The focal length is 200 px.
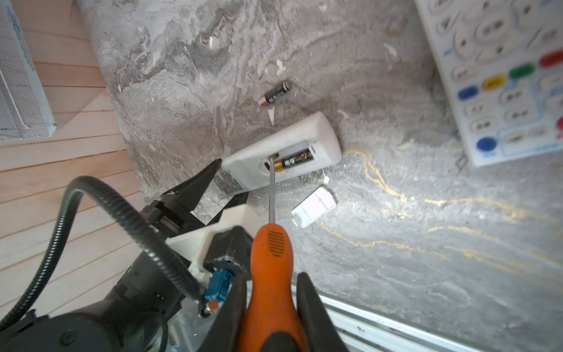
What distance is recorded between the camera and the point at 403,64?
0.148m

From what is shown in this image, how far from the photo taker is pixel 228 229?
0.497 feet

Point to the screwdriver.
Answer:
(271,244)

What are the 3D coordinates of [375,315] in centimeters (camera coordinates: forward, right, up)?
(22.0, 12.0, -15.0)

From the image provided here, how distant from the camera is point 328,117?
0.635 feet

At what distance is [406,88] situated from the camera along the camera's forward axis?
151 millimetres

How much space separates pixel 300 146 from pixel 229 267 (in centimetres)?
11.3

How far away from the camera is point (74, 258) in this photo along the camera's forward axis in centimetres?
55.0

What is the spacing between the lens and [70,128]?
55.6 centimetres

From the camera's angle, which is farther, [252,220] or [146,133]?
[146,133]

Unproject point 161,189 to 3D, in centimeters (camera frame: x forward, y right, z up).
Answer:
(50.2, -27.2, -4.0)

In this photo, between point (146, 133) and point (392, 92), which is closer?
point (392, 92)

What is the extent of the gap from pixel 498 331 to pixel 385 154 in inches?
6.09

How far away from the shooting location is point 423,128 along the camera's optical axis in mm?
151

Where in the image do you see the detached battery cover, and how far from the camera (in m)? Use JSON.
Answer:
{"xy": [314, 207], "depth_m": 0.228}

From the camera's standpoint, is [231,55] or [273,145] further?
[231,55]

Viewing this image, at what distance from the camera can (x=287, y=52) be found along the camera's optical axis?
202 millimetres

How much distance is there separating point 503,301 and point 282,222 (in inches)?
7.97

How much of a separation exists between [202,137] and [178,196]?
0.527ft
